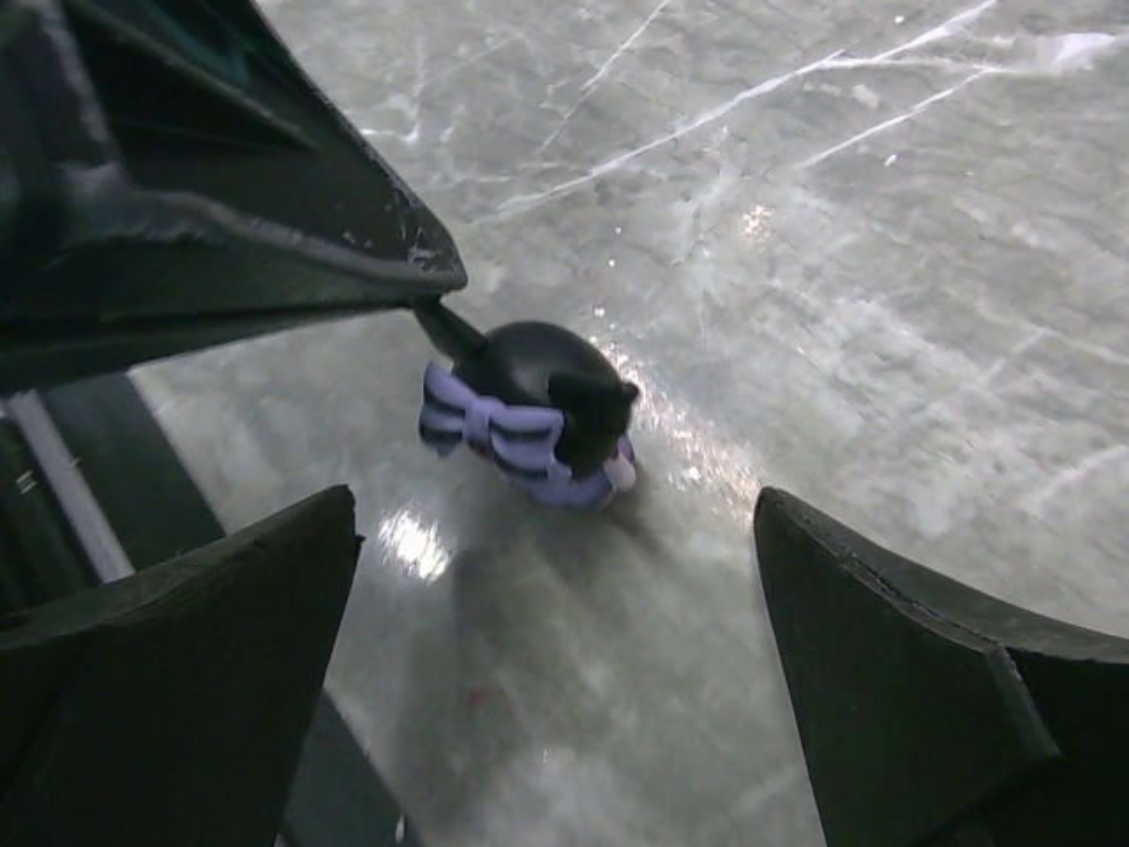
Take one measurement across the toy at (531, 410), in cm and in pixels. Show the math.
True size ≈ 4.0 cm
Edge pixels: (423, 388), (627, 430)
Apparent size = √((627 - 423)² + (430 - 388)²) = 208 px
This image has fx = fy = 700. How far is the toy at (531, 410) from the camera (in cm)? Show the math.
Distance from the camera = focal length · true size / apparent size = 700 · 4.0 / 208 = 13.5 cm
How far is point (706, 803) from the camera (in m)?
0.148
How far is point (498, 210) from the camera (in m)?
0.210
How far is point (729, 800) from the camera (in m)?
0.147
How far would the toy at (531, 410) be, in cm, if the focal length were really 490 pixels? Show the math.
Distance from the camera = focal length · true size / apparent size = 490 · 4.0 / 208 = 9.4 cm
